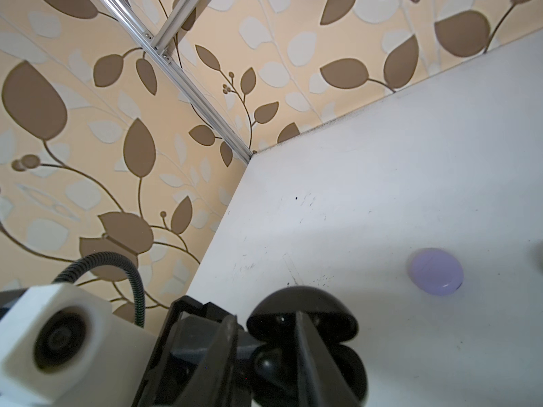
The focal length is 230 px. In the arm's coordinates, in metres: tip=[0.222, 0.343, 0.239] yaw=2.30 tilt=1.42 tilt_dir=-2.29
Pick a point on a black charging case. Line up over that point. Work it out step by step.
Black charging case: at (301, 310)
Spot straight below the gripper: (268, 330)
Error right in the picture ≈ 0.018 m
Error up in the picture ≈ 0.003 m
Picture right, in the arm's axes = (cos(yaw), sin(yaw)) = (cos(2.30), sin(2.30)) = (-0.666, 0.746)
Picture up, in the arm's axes = (-sin(yaw), cos(yaw)) = (-0.746, -0.666)
Move = error right × picture right + error up × picture up = 0.018 × (-0.666, 0.746) + 0.003 × (-0.746, -0.666) = (-0.014, 0.011) m
Target = tip + move = (0.222, 0.343) + (-0.014, 0.011) = (0.208, 0.354) m
Distance to move = √((-0.014)² + 0.011²) = 0.018 m
Lined up before the move (within 0.02 m)? 0.018 < 0.02, so yes
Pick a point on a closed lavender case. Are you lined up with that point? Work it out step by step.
Closed lavender case: at (435, 271)
Spot straight below the gripper: (268, 330)
Error right in the picture ≈ 0.080 m
Error up in the picture ≈ 0.118 m
Picture right, in the arm's axes = (cos(yaw), sin(yaw)) = (cos(2.30), sin(2.30)) = (-0.666, 0.746)
Picture up, in the arm's axes = (-sin(yaw), cos(yaw)) = (-0.746, -0.666)
Move = error right × picture right + error up × picture up = 0.080 × (-0.666, 0.746) + 0.118 × (-0.746, -0.666) = (-0.141, -0.019) m
Target = tip + move = (0.222, 0.343) + (-0.141, -0.019) = (0.081, 0.324) m
Distance to move = √((-0.141)² + (-0.019)²) = 0.142 m
Lined up (within 0.02 m)? 0.142 ≥ 0.02, so no
